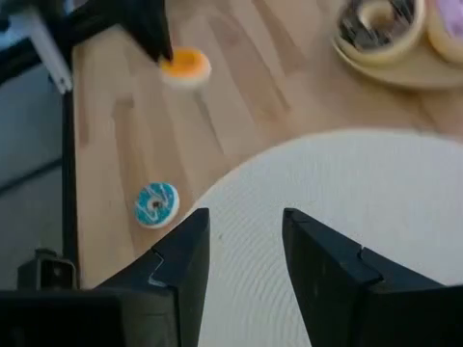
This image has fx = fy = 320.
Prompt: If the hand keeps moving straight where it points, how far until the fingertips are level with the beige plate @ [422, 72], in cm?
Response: 22.1 cm.

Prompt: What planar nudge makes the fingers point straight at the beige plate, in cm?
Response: Right: 18.3 cm and up: 4.0 cm.

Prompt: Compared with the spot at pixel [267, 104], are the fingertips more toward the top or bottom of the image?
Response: Bottom.

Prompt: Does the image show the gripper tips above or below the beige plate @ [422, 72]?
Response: Below.

